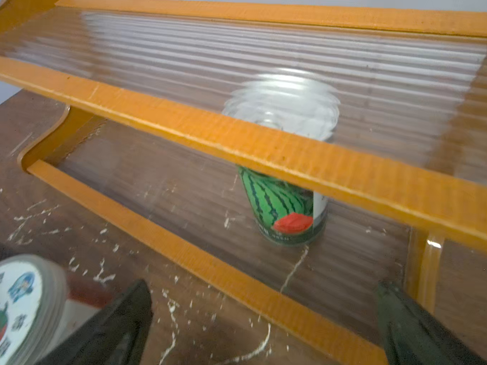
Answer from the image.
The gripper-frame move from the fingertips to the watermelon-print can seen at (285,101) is 13 mm right, 54 mm up and 74 mm forward.
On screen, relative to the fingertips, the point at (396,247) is higher.
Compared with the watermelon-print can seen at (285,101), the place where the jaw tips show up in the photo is lower.
